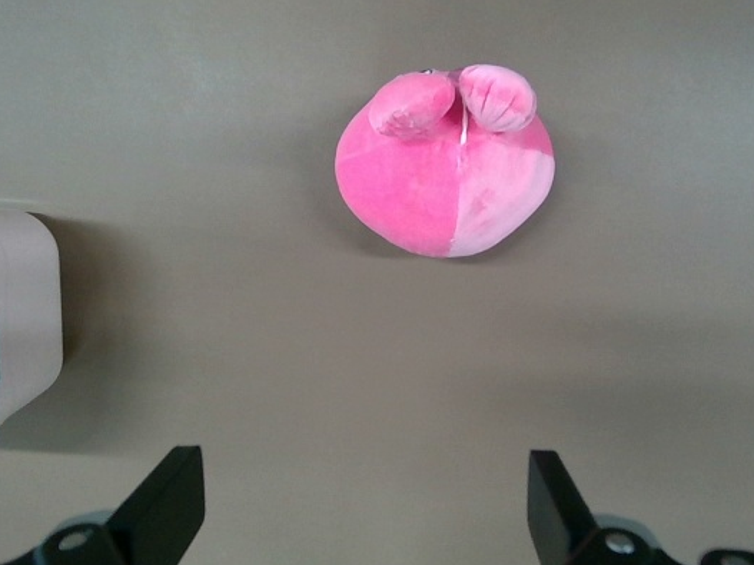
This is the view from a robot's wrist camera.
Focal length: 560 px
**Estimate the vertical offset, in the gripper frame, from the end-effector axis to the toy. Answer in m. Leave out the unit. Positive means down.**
-0.105

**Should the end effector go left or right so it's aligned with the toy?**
right

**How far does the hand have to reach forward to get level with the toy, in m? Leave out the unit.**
0.249

